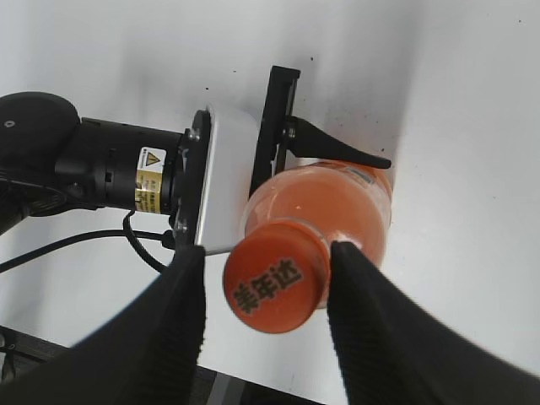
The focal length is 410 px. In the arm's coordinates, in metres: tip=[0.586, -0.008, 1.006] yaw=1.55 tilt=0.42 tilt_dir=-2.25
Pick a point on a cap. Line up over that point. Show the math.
Cap: at (266, 291)
Going straight down, the gripper lands at: (268, 274)
Error right in the image ≈ 0.002 m
Error up in the image ≈ -0.001 m
Image right, in the arm's axes = (cos(yaw), sin(yaw)) = (cos(1.55), sin(1.55)) = (0.021, 1.000)
Image up, in the arm's axes = (-sin(yaw), cos(yaw)) = (-1.000, 0.021)
Move = error right × image right + error up × image up = 0.002 × (0.021, 1.000) + (-0.001) × (-1.000, 0.021) = (0.001, 0.002) m
Goal = tip + move = (0.586, -0.008) + (0.001, 0.002) = (0.587, -0.006) m
Distance to move = √(0.001² + 0.002²) = 0.002 m
Already lined up (within 0.02 m)? 0.002 < 0.02, so yes
